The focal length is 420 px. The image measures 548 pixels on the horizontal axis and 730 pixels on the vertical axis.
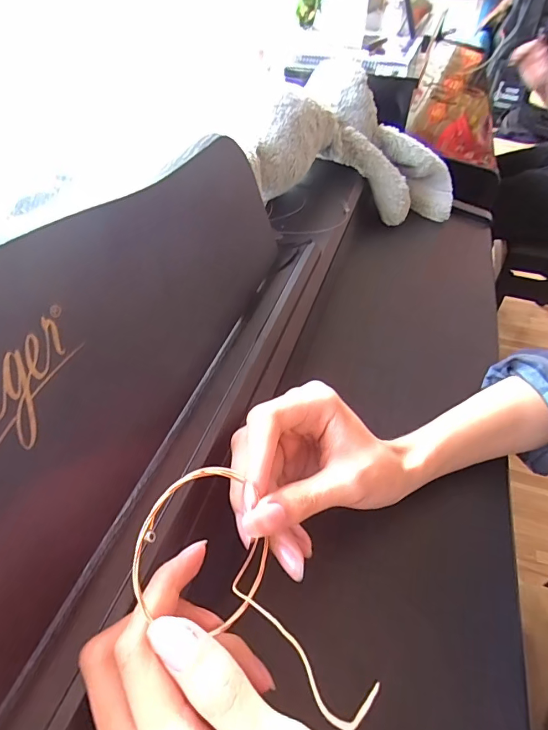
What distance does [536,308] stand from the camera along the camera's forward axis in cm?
161.4

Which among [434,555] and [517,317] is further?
[517,317]

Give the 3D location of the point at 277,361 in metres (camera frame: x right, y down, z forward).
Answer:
(0.002, -0.003, 0.319)

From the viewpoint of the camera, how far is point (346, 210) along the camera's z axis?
49.6cm

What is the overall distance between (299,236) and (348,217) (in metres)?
0.087

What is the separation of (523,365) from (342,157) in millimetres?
356

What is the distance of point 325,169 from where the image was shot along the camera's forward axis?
58.2 centimetres

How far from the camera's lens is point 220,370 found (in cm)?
30.9

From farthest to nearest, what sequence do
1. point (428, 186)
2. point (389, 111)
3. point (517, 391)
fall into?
point (389, 111), point (428, 186), point (517, 391)

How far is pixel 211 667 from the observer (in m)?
0.145

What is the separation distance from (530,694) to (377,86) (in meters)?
0.828

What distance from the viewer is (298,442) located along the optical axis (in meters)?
0.254

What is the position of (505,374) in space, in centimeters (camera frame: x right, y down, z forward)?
(20.6, 0.9, 37.4)

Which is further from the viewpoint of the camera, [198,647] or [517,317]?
[517,317]

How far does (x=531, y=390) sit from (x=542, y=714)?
12.06 inches

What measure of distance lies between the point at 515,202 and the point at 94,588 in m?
1.262

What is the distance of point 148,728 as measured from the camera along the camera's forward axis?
138mm

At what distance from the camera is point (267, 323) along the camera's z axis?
329 millimetres

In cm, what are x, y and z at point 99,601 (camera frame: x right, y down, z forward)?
(-8.3, 11.2, 19.9)

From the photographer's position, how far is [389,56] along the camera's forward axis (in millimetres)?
885

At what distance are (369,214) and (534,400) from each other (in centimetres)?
36.5

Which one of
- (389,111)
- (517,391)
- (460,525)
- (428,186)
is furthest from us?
(389,111)

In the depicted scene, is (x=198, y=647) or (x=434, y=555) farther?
(x=434, y=555)
